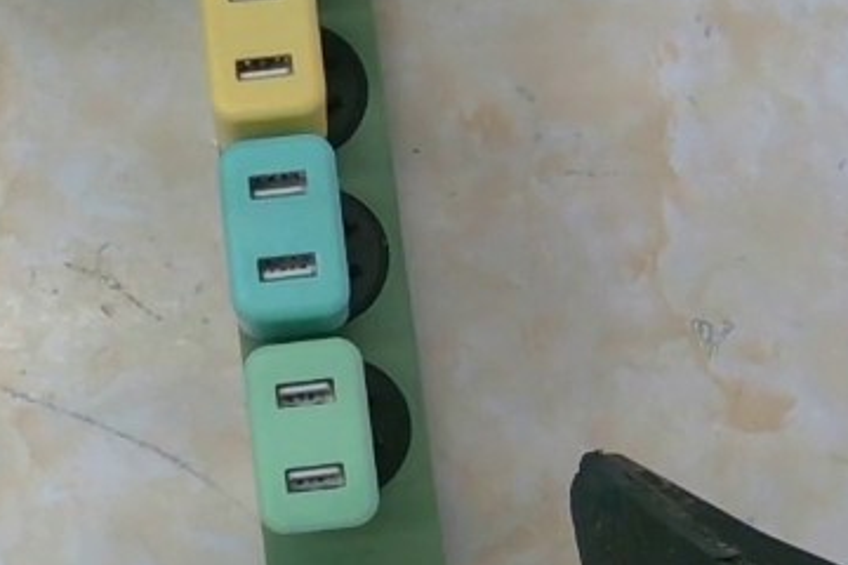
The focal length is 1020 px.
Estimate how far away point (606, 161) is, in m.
0.298
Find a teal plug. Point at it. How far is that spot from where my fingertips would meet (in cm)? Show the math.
Where the fingertips would meet: pixel (282, 475), depth ≈ 14.9 cm
Teal plug: pixel (276, 173), depth ≈ 21.9 cm
Ahead = object depth - fingertip depth = 21.9 - 14.9 = 7.0 cm
Right of the fingertips ≈ -0.3 cm
Down from the fingertips ≈ -5.5 cm
Straight-line distance = √(ahead² + right² + down²) = √(7.0² + (-0.3)² + (-5.5)²) = 8.9 cm
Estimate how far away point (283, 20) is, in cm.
22.3
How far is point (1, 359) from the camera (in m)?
0.293
